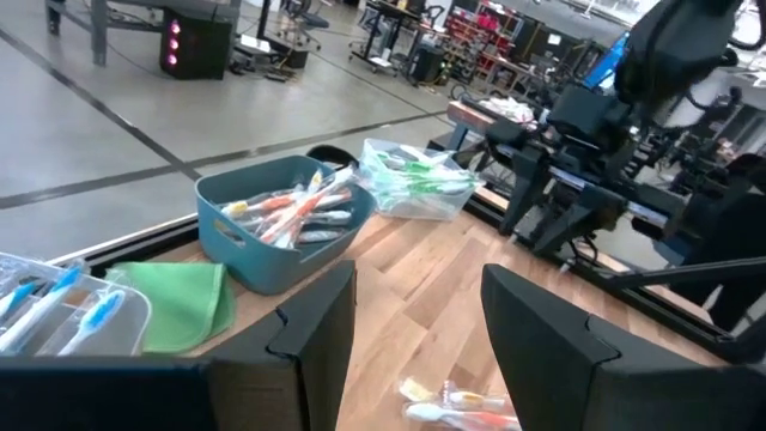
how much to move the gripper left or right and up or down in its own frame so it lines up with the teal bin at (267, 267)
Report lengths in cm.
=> Left 13.0 cm, down 12.5 cm.
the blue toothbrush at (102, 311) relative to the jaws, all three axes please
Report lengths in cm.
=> Left 19.5 cm, down 8.7 cm, forward 11.7 cm.
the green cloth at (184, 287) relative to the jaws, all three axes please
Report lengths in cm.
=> Left 20.0 cm, down 13.1 cm, forward 22.3 cm.
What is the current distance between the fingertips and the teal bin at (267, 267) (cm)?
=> 31.3 cm.
